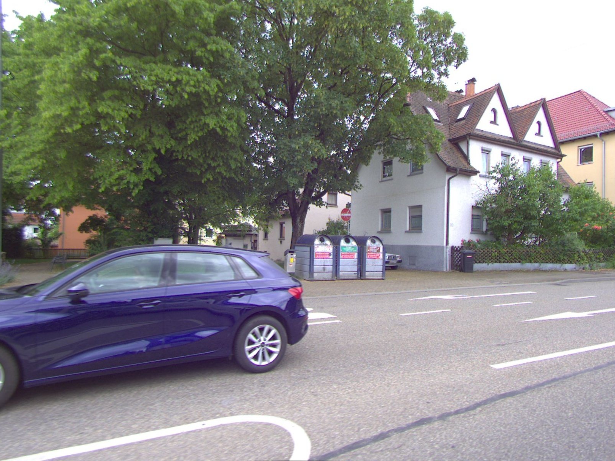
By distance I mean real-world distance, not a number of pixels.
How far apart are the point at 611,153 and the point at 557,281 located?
1899 cm

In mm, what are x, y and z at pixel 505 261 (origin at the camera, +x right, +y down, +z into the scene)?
(10072, 1537, 19597)

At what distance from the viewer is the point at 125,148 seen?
14640 mm

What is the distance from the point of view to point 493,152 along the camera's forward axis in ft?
71.7

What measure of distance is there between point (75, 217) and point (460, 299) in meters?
40.6

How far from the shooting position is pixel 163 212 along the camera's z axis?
16504mm

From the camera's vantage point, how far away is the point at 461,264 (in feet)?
61.3

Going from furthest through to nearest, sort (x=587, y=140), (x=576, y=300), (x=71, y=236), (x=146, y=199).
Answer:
(x=71, y=236)
(x=587, y=140)
(x=146, y=199)
(x=576, y=300)

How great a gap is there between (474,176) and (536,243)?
4722 mm

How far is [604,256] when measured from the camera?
21887mm

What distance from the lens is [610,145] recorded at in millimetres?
28133

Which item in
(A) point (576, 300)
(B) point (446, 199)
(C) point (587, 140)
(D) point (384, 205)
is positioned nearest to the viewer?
(A) point (576, 300)

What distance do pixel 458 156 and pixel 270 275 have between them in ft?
62.4

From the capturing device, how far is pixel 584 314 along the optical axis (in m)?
8.02

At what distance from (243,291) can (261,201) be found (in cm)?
1608

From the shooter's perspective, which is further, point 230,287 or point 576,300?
point 576,300

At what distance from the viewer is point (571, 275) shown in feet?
53.9

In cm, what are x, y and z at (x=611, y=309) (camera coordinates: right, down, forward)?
(674, 169, 858)

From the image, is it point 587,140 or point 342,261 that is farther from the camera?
point 587,140

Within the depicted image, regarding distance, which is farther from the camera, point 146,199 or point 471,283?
point 146,199

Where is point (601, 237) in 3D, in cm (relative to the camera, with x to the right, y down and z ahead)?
(1724, 42, 2269)

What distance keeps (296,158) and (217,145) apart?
3.61 meters

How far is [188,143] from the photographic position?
12984 millimetres
